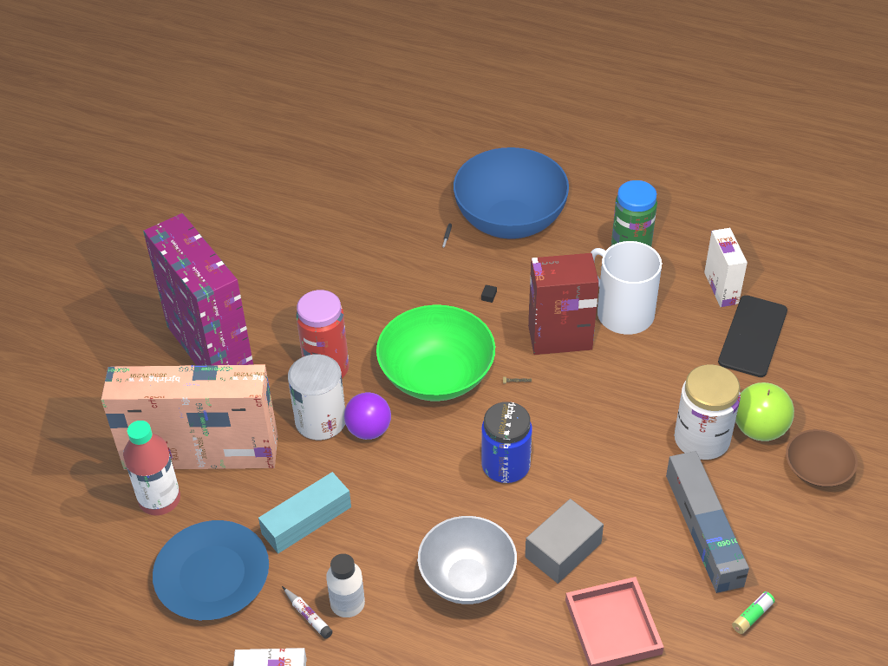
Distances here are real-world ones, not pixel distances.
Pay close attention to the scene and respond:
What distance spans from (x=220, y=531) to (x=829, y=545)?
0.816 meters

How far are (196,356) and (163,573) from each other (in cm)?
36.1

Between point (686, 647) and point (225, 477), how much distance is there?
2.200 feet

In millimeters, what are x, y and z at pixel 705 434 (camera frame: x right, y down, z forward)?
(358, 140, 1892)

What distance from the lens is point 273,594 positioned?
1809 mm

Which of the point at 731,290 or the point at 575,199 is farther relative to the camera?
the point at 575,199

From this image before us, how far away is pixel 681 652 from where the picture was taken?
1.743m

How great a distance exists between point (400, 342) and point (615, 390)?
0.326 metres

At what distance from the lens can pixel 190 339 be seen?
2.027m

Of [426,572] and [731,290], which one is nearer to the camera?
[426,572]

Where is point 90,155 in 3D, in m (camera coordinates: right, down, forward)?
(-0.612, -0.307, 2.394)

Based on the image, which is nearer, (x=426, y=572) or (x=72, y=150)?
(x=426, y=572)

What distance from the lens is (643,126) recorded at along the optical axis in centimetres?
241.9

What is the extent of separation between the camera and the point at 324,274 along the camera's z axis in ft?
7.199

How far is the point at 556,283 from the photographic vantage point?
77.44 inches

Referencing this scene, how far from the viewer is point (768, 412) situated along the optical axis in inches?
75.06

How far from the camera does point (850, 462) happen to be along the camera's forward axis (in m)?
1.915
